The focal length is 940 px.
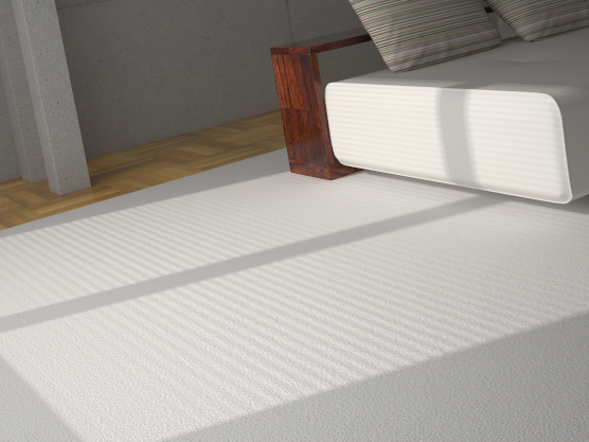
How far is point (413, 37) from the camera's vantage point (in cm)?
473

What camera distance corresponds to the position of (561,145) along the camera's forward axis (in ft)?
11.7

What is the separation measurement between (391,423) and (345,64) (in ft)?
18.5

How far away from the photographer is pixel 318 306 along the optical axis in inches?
130

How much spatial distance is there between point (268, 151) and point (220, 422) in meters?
3.48

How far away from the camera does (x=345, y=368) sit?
281 centimetres

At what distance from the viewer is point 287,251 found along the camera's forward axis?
393 centimetres

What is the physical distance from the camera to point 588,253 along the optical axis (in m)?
3.35

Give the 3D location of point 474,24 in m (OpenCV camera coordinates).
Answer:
(0.96, -1.04, 4.93)

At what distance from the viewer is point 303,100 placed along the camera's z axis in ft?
16.3

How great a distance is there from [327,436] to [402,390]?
28 cm

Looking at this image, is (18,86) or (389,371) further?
(18,86)

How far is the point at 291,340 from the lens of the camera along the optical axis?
10.0 ft

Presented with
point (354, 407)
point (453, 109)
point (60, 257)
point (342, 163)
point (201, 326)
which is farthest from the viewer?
point (342, 163)

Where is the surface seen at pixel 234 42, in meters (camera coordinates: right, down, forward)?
(-0.47, -1.38, 7.21)

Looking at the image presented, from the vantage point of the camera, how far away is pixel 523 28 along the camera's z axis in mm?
5037

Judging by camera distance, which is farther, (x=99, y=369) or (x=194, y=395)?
(x=99, y=369)

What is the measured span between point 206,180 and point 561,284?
2.73 metres

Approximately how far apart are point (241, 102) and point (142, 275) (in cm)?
356

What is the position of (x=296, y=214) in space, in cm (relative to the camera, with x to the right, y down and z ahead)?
(1, -3, 444)

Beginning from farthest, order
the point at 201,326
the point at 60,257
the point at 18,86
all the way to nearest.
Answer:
the point at 18,86 → the point at 60,257 → the point at 201,326

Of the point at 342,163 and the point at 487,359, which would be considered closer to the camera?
the point at 487,359

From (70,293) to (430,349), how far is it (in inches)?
66.1
